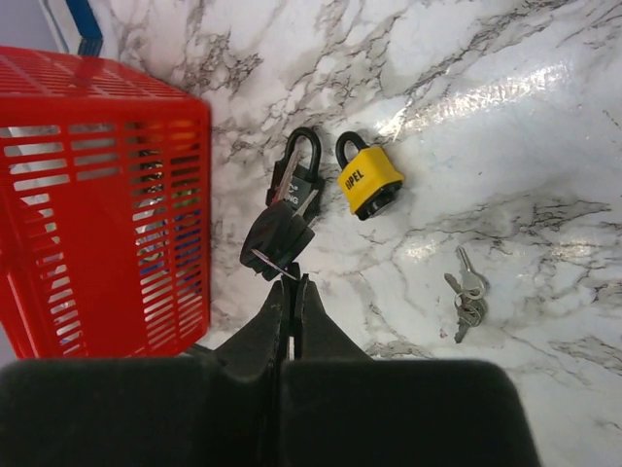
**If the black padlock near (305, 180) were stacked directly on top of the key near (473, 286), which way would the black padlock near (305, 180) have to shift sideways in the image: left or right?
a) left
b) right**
b

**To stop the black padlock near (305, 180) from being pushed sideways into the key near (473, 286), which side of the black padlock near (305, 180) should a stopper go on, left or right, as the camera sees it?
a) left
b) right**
b

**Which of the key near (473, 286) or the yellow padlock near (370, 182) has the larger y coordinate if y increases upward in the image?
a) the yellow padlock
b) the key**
a

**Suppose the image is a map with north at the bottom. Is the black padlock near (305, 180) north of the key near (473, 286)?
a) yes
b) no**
b

